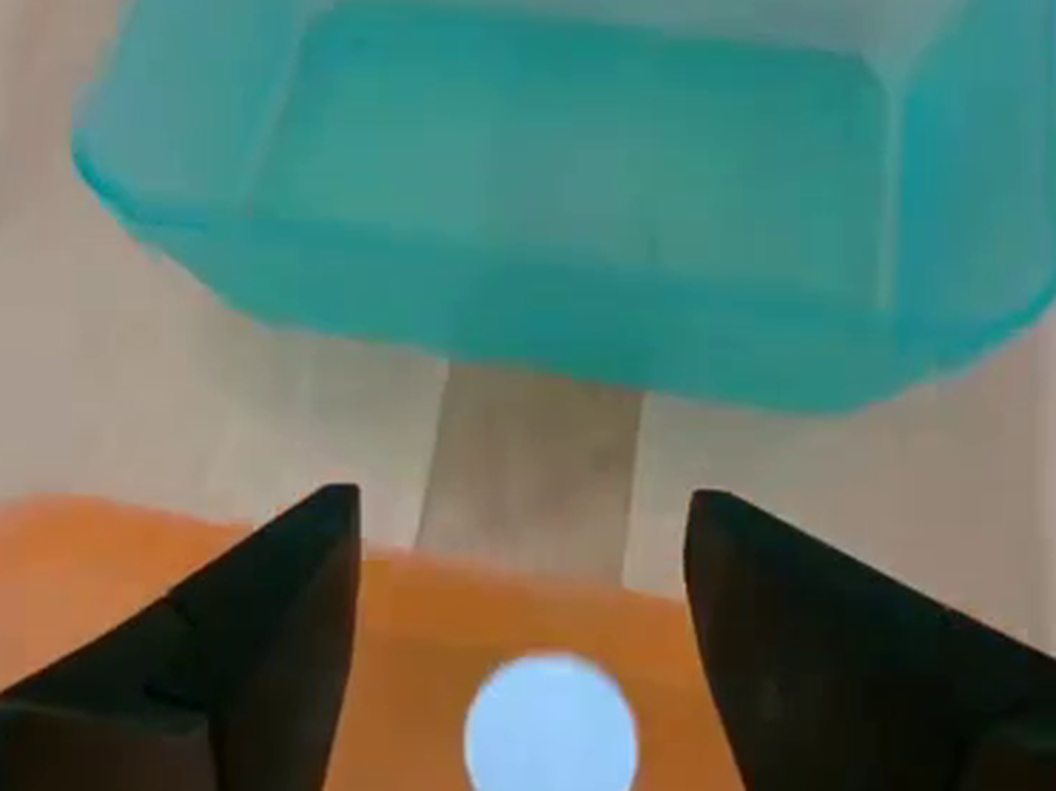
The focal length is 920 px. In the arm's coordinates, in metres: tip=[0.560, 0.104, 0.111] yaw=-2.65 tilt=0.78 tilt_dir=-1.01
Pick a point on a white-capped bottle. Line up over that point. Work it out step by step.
White-capped bottle: pixel (550, 744)
Where the gripper would land: (526, 658)
Gap right in the image ≈ 0.003 m
Gap up in the image ≈ -0.021 m
Image right, in the arm's axes = (cos(yaw), sin(yaw)) = (cos(-2.65), sin(-2.65)) = (-0.882, -0.472)
Image up, in the arm's axes = (-sin(yaw), cos(yaw)) = (0.472, -0.882)
Move = gap right · image right + gap up · image up = 0.003 · (-0.882, -0.472) + (-0.021) · (0.472, -0.882) = (-0.013, 0.017) m
Goal = tip + move = (0.560, 0.104) + (-0.013, 0.017) = (0.547, 0.121) m
Length of the move = √((-0.013)² + 0.017²) = 0.021 m
Lined up before moving (within 0.02 m)? 0.021 ≥ 0.02, so no
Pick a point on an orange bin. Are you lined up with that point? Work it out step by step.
Orange bin: pixel (92, 601)
Where the gripper would land: (526, 658)
Gap right in the image ≈ -0.079 m
Gap up in the image ≈ 0.005 m
Image right, in the arm's axes = (cos(yaw), sin(yaw)) = (cos(-2.65), sin(-2.65)) = (-0.882, -0.472)
Image up, in the arm's axes = (-sin(yaw), cos(yaw)) = (0.472, -0.882)
Move = gap right · image right + gap up · image up = -0.079 · (-0.882, -0.472) + 0.005 · (0.472, -0.882) = (0.072, 0.033) m
Goal = tip + move = (0.560, 0.104) + (0.072, 0.033) = (0.632, 0.137) m
Length of the move = √(0.072² + 0.033²) = 0.079 m
Lined up (within 0.02 m)? 0.079 ≥ 0.02, so no
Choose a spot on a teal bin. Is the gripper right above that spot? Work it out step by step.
Teal bin: pixel (579, 140)
Where the gripper would land: (526, 658)
Gap right in the image ≈ 0.020 m
Gap up in the image ≈ 0.135 m
Image right, in the arm's axes = (cos(yaw), sin(yaw)) = (cos(-2.65), sin(-2.65)) = (-0.882, -0.472)
Image up, in the arm's axes = (-sin(yaw), cos(yaw)) = (0.472, -0.882)
Move = gap right · image right + gap up · image up = 0.020 · (-0.882, -0.472) + 0.135 · (0.472, -0.882) = (0.046, -0.129) m
Goal = tip + move = (0.560, 0.104) + (0.046, -0.129) = (0.606, -0.025) m
Length of the move = √(0.046² + (-0.129)²) = 0.137 m
Lined up (within 0.02 m)? 0.137 ≥ 0.02, so no
